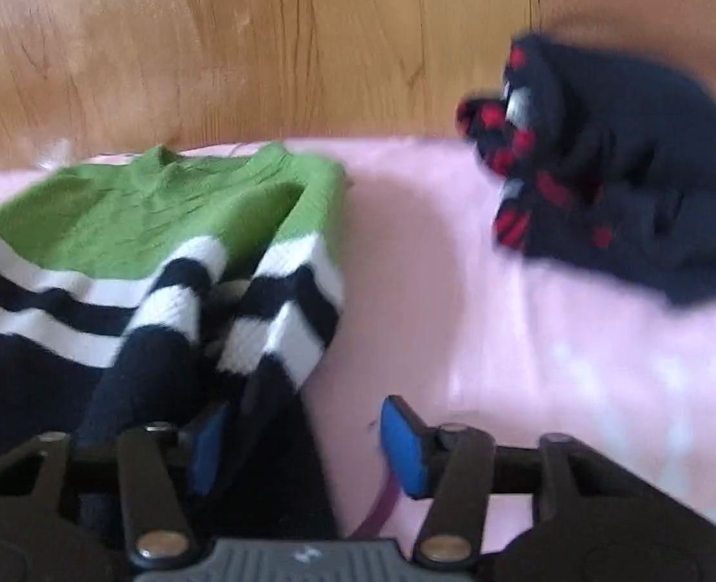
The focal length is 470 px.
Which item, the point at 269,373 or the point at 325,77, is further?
the point at 325,77

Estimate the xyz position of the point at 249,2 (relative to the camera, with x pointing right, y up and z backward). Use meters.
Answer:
(-0.076, 0.224, -0.308)

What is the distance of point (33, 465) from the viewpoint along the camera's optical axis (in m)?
0.07

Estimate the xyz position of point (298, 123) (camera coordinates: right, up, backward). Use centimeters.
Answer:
(-4.7, 13.8, -36.7)

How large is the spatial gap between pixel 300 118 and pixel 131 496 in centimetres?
34.8

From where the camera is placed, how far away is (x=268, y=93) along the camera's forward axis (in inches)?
13.98

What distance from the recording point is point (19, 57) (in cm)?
36.4

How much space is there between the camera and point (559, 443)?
8.6 cm

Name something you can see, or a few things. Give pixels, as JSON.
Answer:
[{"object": "pink bedsheet", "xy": [508, 318]}, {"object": "small knit sweater", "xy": [135, 241]}]

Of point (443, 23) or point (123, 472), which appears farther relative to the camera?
point (443, 23)

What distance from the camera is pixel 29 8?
0.33 metres

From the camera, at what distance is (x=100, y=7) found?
1.058ft

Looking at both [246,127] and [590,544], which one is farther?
[246,127]

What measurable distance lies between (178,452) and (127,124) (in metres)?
0.41

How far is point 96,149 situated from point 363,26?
0.988 feet

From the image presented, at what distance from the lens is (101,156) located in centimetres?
42.0

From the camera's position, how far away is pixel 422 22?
29.7cm

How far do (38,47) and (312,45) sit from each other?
11.84 inches
